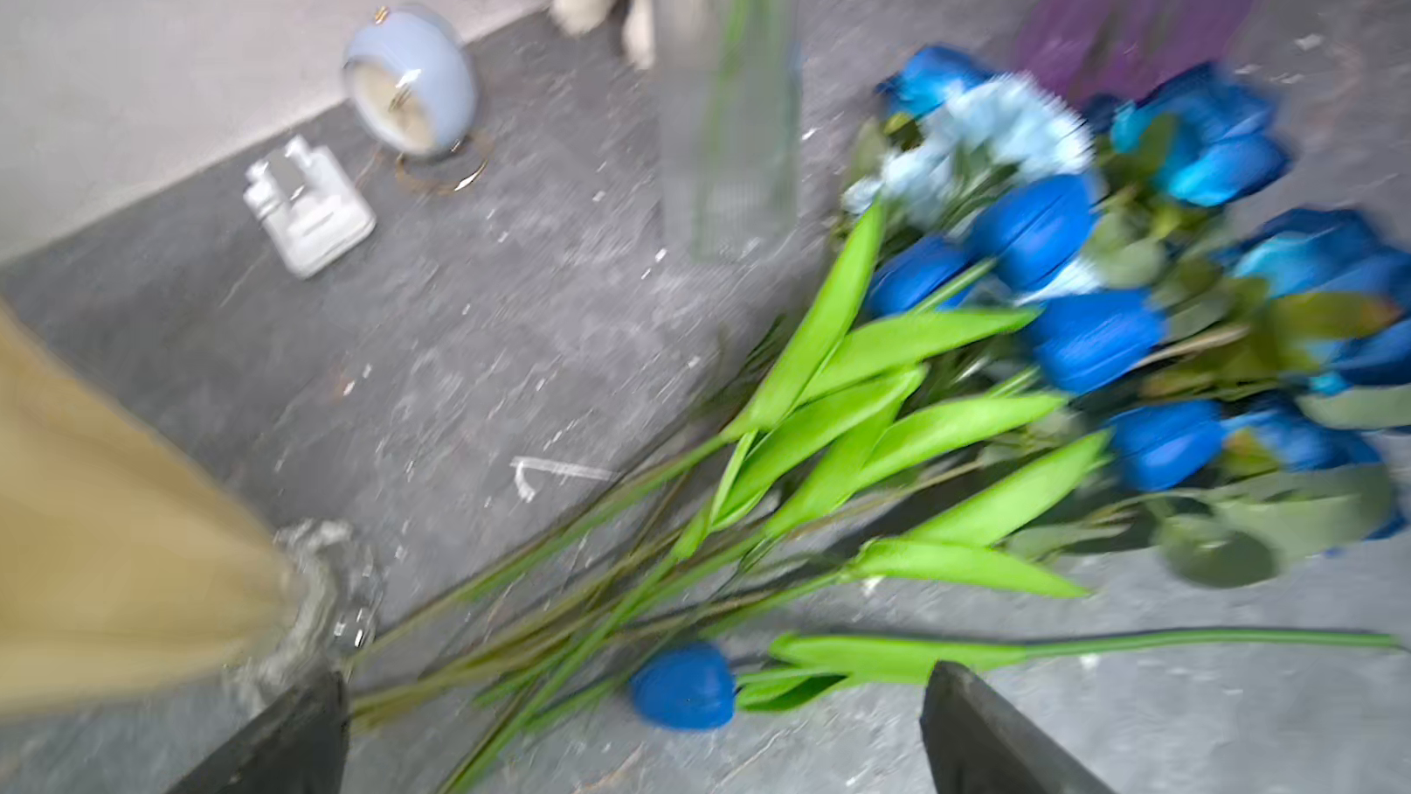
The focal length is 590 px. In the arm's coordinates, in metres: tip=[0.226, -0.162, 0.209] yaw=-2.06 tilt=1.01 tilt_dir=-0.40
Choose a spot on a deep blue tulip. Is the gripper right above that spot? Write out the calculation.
Deep blue tulip: at (683, 687)
Spot straight below the gripper: (691, 730)
Offset right in the picture ≈ -0.002 m
Offset up in the picture ≈ 0.015 m
Picture right, in the arm's axes = (cos(yaw), sin(yaw)) = (cos(-2.06), sin(-2.06)) = (-0.470, -0.883)
Picture up, in the arm's axes = (-sin(yaw), cos(yaw)) = (0.883, -0.470)
Move = offset right × picture right + offset up × picture up = -0.002 × (-0.470, -0.883) + 0.015 × (0.883, -0.470) = (0.014, -0.005) m
New position = tip + move = (0.226, -0.162) + (0.014, -0.005) = (0.240, -0.167) m
Distance to move = √(0.014² + (-0.005)²) = 0.015 m
Lined up (within 0.02 m)? 0.015 < 0.02, so yes
